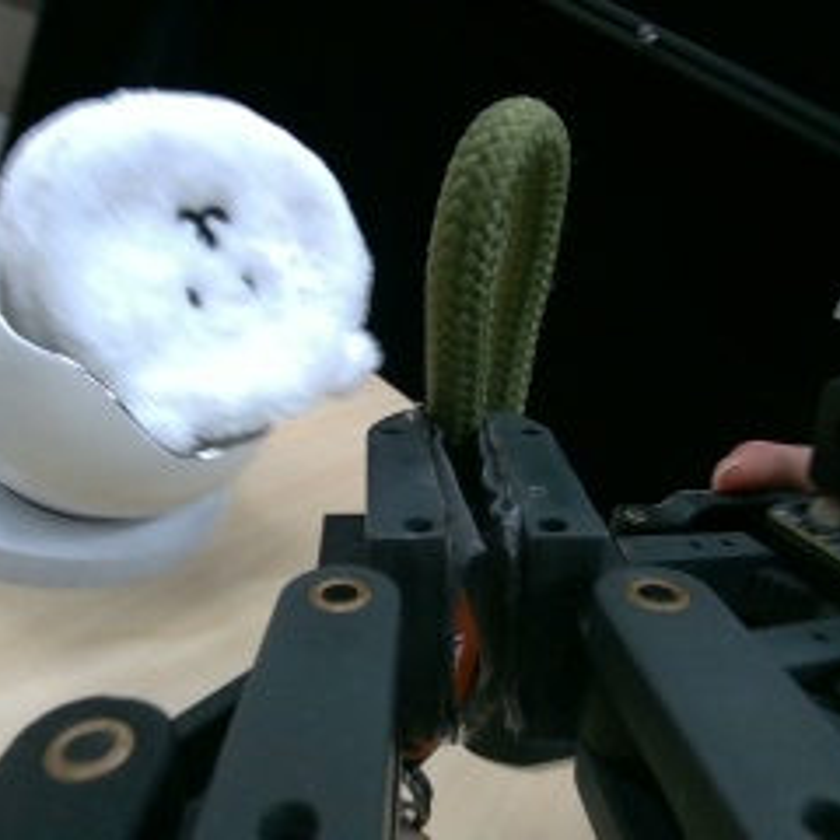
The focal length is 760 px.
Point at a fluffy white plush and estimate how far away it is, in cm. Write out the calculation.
Pixel: (180, 253)
Endpoints: (129, 91), (233, 440)
Apparent size = sqrt((233 - 129)**2 + (440 - 91)**2) = 364 px
Actual size ~ 12.7 cm
Depth = focal length * actual size / apparent size = 760 * 12.7 / 364 = 26.5 cm
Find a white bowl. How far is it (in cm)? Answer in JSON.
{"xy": [36, 421], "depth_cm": 24.1}
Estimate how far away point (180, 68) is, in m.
1.23
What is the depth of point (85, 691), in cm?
24.8
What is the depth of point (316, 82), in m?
1.14
